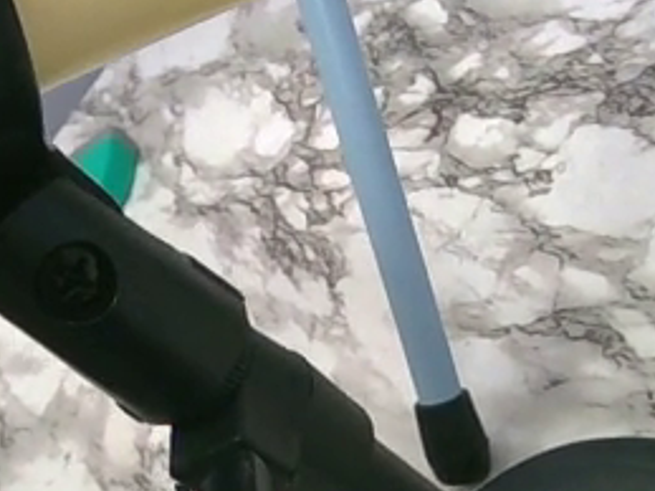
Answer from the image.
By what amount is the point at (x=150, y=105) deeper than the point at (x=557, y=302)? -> 0.294m.
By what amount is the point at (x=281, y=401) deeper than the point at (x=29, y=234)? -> 0.021m.
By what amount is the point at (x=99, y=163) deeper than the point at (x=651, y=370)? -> 0.282m.
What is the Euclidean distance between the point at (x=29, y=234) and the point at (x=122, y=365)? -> 0.022m.
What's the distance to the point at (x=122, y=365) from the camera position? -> 0.139m.
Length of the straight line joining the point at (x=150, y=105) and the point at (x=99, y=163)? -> 0.066m.
